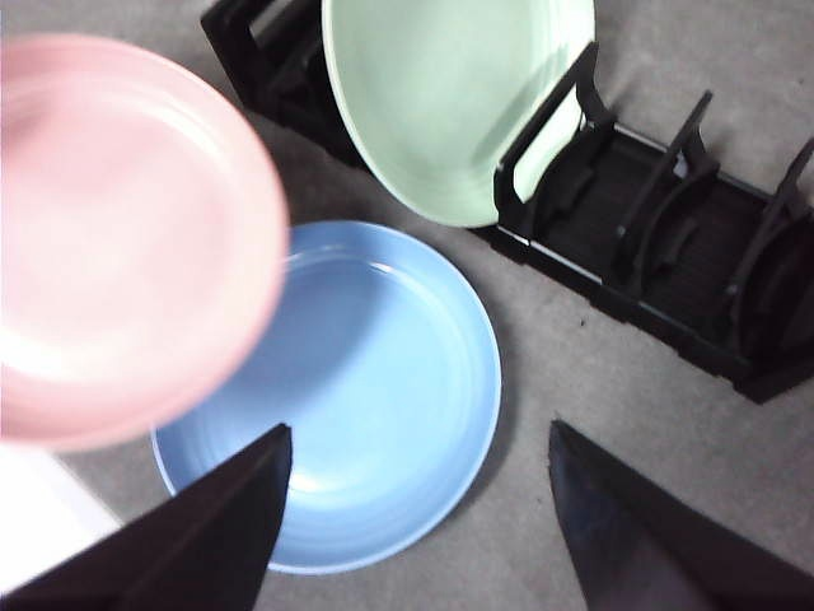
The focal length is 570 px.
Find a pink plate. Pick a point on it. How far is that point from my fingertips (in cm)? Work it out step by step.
Where the fingertips would meet: pixel (421, 441), depth ~ 12.3 cm
Pink plate: pixel (145, 222), depth ~ 29.8 cm
Ahead = object depth - fingertip depth = 29.8 - 12.3 = 17.5 cm
Right of the fingertips ~ -14.1 cm
Down from the fingertips ~ -7.2 cm
Straight-line distance = sqrt(ahead**2 + right**2 + down**2) = sqrt(17.5**2 + (-14.1)**2 + (-7.2)**2) = 23.6 cm
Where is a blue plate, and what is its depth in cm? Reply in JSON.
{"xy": [374, 362], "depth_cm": 34.4}
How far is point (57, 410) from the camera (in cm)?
27.4
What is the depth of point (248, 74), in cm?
39.6
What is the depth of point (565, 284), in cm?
35.8
